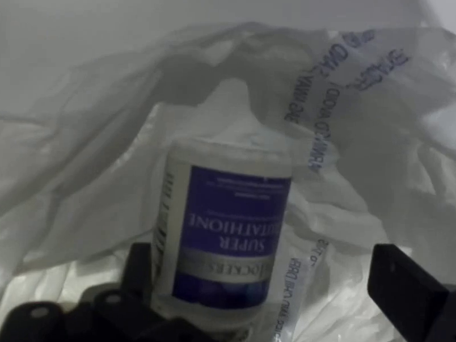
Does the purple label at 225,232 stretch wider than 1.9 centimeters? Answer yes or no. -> Yes.
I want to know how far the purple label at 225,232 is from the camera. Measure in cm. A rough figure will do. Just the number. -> 14
